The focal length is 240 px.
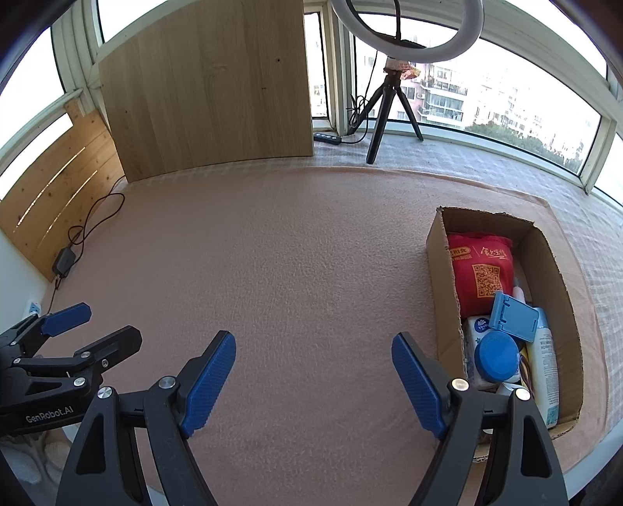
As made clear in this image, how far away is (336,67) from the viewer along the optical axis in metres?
0.354

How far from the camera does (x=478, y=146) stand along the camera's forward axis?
17.68 inches

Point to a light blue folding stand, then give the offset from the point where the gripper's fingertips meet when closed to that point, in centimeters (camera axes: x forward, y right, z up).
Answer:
(514, 315), offset (4.4, 20.0, -0.9)

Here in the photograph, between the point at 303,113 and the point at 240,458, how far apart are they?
51.8cm

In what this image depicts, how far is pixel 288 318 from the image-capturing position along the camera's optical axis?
25.3cm

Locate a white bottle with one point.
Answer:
(545, 358)

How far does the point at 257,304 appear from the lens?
265mm

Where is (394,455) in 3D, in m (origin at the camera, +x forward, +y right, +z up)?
(0.161, 0.074, -0.169)

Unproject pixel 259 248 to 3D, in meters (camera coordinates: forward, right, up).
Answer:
(0.313, -0.071, 0.029)

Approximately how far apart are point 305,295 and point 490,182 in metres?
0.440

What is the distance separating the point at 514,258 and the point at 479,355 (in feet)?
0.647

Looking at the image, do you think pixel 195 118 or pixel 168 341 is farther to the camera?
pixel 195 118

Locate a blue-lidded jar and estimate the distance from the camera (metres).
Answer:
(498, 356), 0.154 metres

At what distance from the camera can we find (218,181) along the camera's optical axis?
42.5cm

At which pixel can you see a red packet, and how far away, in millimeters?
(481, 269), 198 millimeters

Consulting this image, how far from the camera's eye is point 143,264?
32.1cm

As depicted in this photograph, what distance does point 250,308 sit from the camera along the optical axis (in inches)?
10.35

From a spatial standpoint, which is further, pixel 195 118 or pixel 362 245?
pixel 195 118

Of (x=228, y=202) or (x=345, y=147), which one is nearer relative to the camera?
(x=228, y=202)

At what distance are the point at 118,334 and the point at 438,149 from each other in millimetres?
618

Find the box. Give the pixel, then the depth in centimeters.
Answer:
(436, 249), 23.8 centimeters

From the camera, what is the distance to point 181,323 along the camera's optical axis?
0.848 feet
